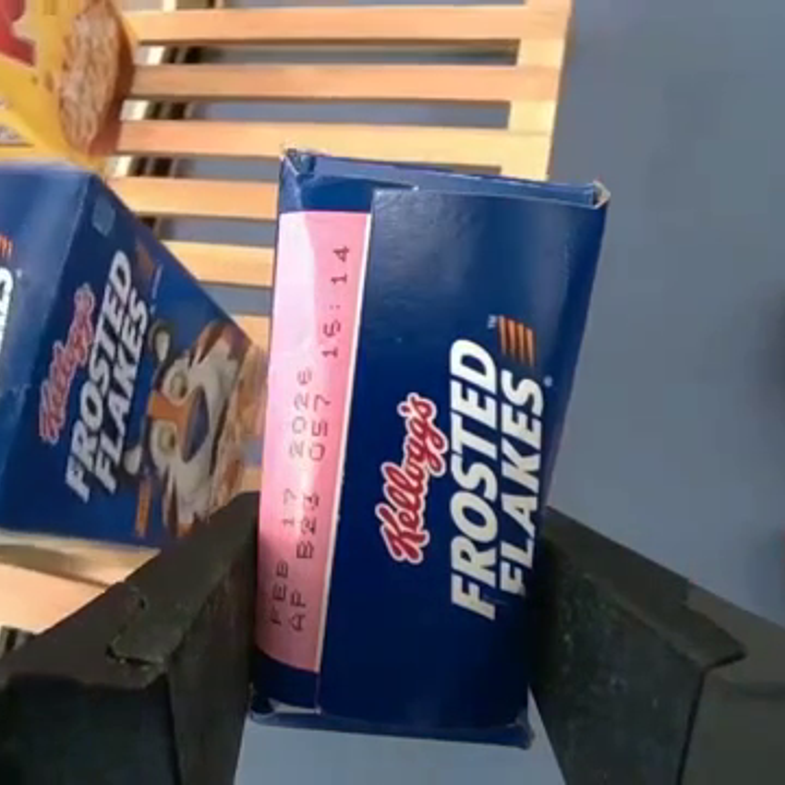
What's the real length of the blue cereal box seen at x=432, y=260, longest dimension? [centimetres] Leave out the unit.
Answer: 6.6
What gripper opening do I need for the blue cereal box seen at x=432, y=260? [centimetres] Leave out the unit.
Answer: 3.4
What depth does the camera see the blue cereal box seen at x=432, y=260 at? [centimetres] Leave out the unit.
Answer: 8.0
